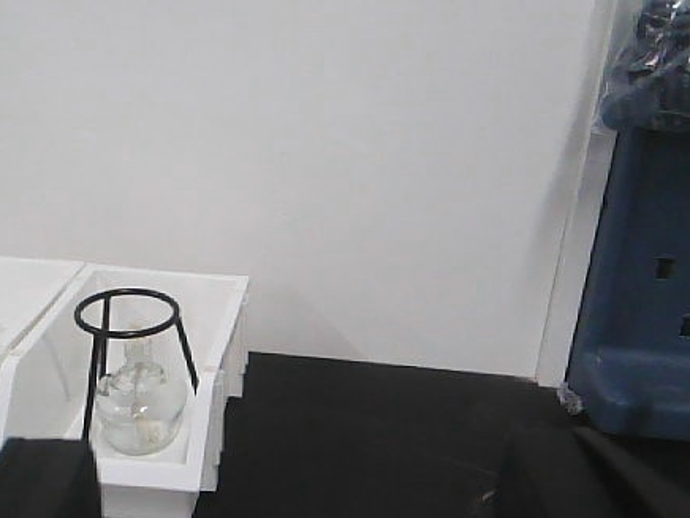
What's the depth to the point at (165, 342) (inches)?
24.3 in
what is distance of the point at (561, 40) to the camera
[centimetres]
68.9 cm
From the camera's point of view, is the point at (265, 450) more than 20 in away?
yes
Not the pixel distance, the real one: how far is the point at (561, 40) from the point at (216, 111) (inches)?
12.1 in
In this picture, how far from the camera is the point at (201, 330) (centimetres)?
71.0 cm
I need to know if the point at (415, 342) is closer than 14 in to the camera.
no
